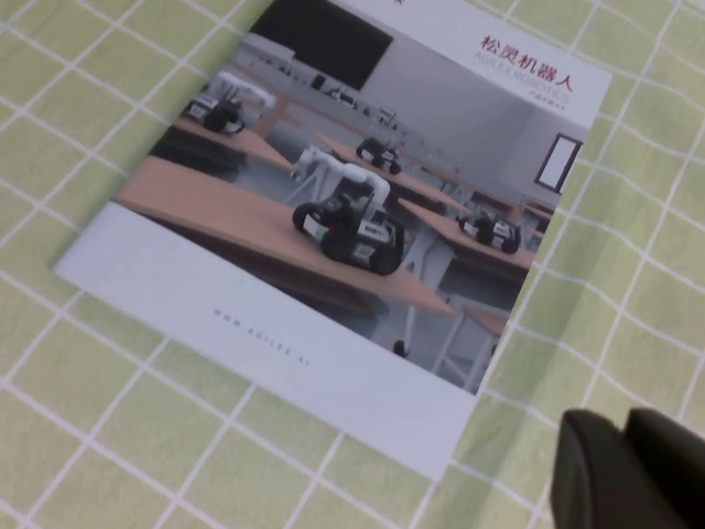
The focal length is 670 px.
Let me know how far beyond the spot at pixel (425, 505) the spot at pixel (268, 177) sits along the viewing direction. 6.0 cm
depth of the spot at pixel (275, 355) 33.6 cm
What depth would a depth sensor at the camera report for the spot at pixel (573, 393)? 34.6 cm
